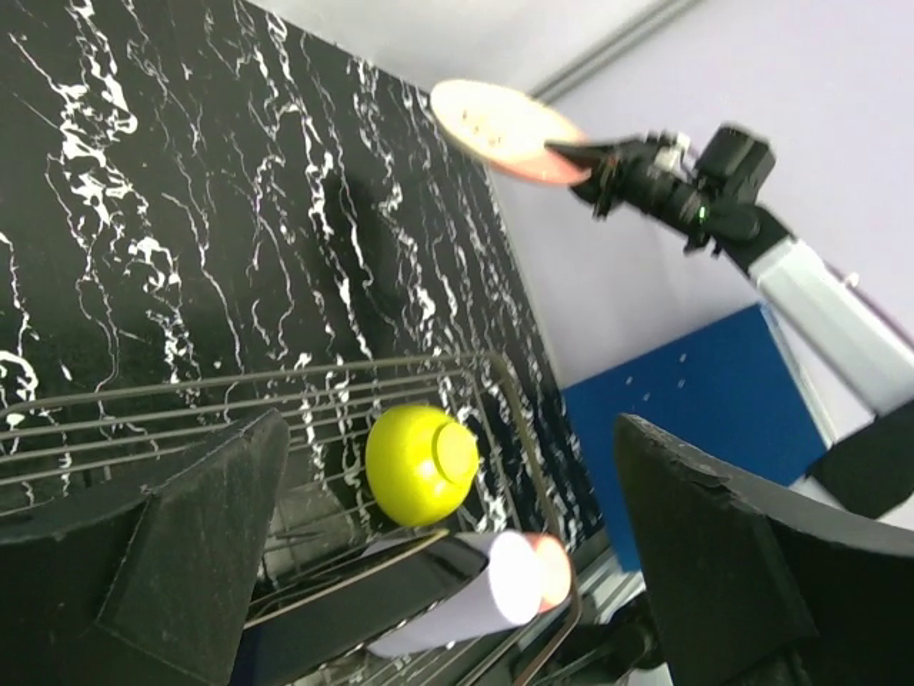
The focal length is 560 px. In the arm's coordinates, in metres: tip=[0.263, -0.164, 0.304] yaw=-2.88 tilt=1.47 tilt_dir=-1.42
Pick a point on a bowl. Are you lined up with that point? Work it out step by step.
Bowl: pixel (419, 462)
Spot straight below the gripper: (72, 562)
Error right in the image ~ 0.207 m
Error up in the image ~ 0.103 m
Image right, in the arm's axes = (cos(yaw), sin(yaw)) = (cos(-2.88), sin(-2.88)) = (-0.966, -0.259)
Image up, in the arm's axes = (-sin(yaw), cos(yaw)) = (0.259, -0.966)
Move = error right * image right + error up * image up = 0.207 * (-0.966, -0.259) + 0.103 * (0.259, -0.966) = (-0.173, -0.153) m
Goal = tip + move = (0.263, -0.164) + (-0.173, -0.153) = (0.090, -0.317) m
Length of the move = sqrt((-0.173)**2 + (-0.153)**2) = 0.231 m
Lined up (within 0.02 m)? 0.231 >= 0.02, so no
